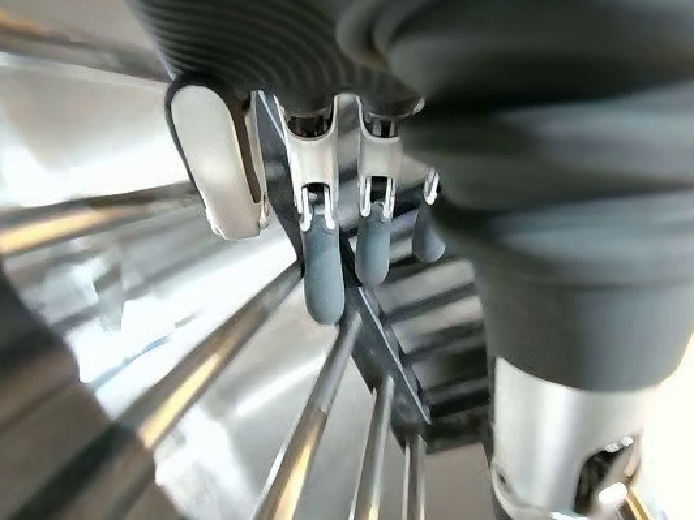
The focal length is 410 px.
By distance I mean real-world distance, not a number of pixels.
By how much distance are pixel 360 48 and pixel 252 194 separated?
5.0cm

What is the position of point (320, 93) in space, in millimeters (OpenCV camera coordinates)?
(-6, -34, 87)

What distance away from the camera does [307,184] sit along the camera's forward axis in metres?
0.15

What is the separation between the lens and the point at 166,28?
0.240ft

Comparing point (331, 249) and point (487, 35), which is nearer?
point (487, 35)

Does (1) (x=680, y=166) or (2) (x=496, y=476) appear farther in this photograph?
(2) (x=496, y=476)

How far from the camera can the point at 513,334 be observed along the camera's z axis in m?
0.07

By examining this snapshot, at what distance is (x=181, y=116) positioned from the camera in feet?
0.29

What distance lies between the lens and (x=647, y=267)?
0.05 meters

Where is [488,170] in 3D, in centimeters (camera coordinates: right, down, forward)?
(1.9, -1.2, 5.7)

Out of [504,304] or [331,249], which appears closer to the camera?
[504,304]

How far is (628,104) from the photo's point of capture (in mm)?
50

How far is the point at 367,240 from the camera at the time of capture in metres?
0.17

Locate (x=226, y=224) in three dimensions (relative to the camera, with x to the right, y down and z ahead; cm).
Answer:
(-3.3, -0.9, 11.0)

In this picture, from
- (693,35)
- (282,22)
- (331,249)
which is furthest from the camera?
(331,249)

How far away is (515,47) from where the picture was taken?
0.05 m

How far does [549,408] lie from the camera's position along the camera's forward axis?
65mm

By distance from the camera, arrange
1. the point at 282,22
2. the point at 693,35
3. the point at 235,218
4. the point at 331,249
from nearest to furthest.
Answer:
the point at 693,35 < the point at 282,22 < the point at 235,218 < the point at 331,249

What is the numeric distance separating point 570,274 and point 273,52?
6.1 centimetres

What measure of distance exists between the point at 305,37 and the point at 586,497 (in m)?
0.09
